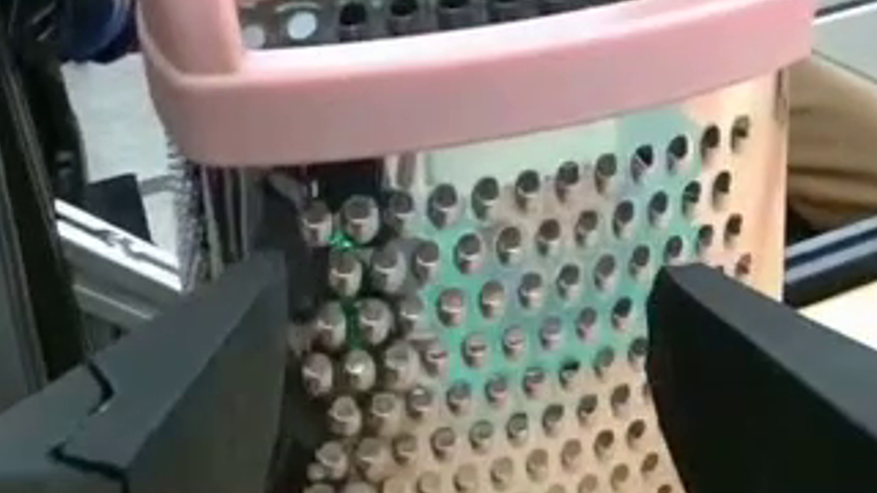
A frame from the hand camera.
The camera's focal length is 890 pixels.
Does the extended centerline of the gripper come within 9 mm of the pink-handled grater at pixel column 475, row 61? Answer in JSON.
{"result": false}
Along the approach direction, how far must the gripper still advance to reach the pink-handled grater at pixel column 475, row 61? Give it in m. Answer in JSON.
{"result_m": 0.028}
